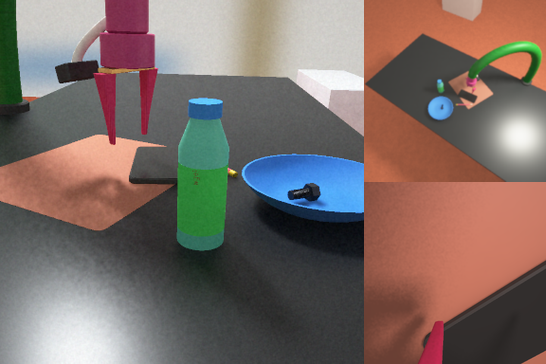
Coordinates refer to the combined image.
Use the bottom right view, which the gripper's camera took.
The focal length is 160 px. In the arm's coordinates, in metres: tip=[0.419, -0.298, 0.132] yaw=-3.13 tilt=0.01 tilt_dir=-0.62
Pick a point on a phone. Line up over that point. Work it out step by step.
Phone: at (523, 318)
Spot straight below the gripper: (485, 290)
Offset right in the image: about 0.030 m
Offset up in the image: about -0.021 m
Image right, in the arm's axes = (cos(yaw), sin(yaw)) = (cos(-3.13), sin(-3.13)) = (-1.000, -0.012)
Image up, in the arm's axes = (-sin(yaw), cos(yaw)) = (0.012, -1.000)
Move = offset right * image right + offset up * image up = 0.030 * (-1.000, -0.012) + (-0.021) * (0.012, -1.000) = (-0.030, 0.021) m
Goal = tip + move = (0.419, -0.298) + (-0.030, 0.021) = (0.389, -0.277) m
Length of the move = sqrt((-0.030)^2 + 0.021^2) = 0.037 m
Lined up before moving (within 0.02 m)? 0.037 >= 0.02, so no
